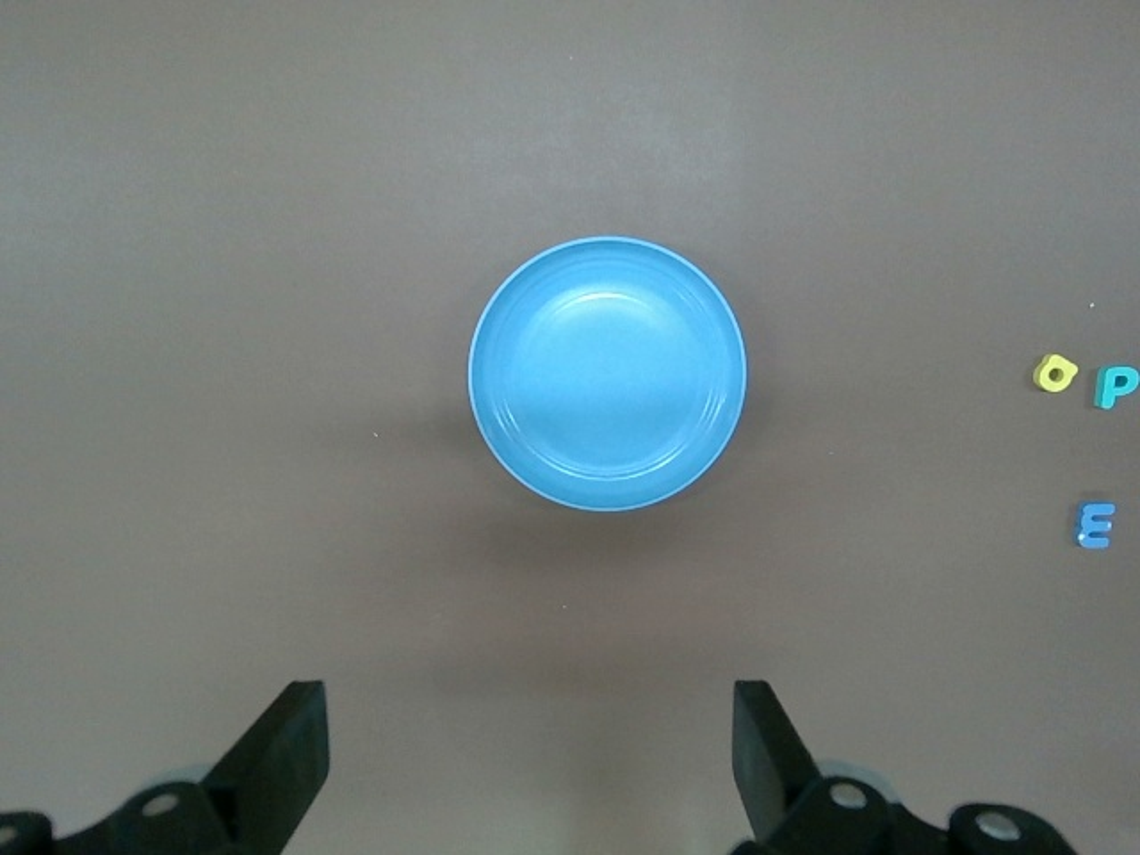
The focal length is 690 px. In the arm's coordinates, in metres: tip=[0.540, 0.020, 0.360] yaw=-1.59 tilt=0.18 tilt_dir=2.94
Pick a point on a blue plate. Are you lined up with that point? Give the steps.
Blue plate: pixel (610, 374)
Spot straight below the gripper: (575, 393)
Offset right in the image ≈ 0.026 m
Offset up in the image ≈ 0.013 m
Image right, in the arm's axes = (cos(yaw), sin(yaw)) = (cos(-1.59), sin(-1.59)) = (-0.019, -1.000)
Image up, in the arm's axes = (-sin(yaw), cos(yaw)) = (1.000, -0.019)
Move = offset right × image right + offset up × image up = 0.026 × (-0.019, -1.000) + 0.013 × (1.000, -0.019) = (0.013, -0.026) m
Goal = tip + move = (0.540, 0.020) + (0.013, -0.026) = (0.553, -0.006) m
Length of the move = √(0.013² + (-0.026)²) = 0.029 m
Lined up (within 0.02 m)? 0.029 ≥ 0.02, so no
